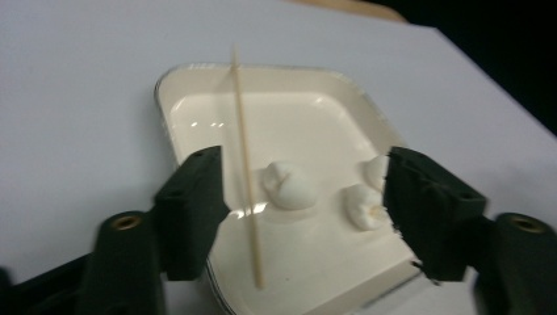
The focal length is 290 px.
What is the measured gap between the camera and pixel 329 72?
0.724 ft

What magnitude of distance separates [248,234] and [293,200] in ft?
0.093

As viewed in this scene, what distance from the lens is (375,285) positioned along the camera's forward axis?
14.3cm

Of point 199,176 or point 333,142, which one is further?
point 333,142

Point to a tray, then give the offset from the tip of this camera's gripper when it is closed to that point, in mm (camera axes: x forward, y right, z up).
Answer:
[178,84], offset (51, -68, 50)

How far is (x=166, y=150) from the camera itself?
0.149 m

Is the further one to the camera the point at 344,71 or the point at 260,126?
the point at 344,71

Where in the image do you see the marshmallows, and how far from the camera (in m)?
[289,185], 0.145 m

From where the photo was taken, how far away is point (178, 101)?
0.552 feet

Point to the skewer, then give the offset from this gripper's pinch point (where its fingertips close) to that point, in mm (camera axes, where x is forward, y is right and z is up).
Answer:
[243,158], offset (49, -29, 7)

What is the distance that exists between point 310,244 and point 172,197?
93 mm

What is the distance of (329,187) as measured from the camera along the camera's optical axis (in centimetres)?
17.2

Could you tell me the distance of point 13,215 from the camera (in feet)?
0.354

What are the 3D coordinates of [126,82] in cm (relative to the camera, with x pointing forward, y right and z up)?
(16.8, -9.0, 4.5)

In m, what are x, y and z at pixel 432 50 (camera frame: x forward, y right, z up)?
(0.407, 0.222, 0.155)

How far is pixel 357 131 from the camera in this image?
0.216 meters

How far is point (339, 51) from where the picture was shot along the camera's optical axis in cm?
29.4

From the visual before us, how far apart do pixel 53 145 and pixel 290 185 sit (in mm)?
112

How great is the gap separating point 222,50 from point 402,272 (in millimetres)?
195

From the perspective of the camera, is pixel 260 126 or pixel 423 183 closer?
pixel 423 183
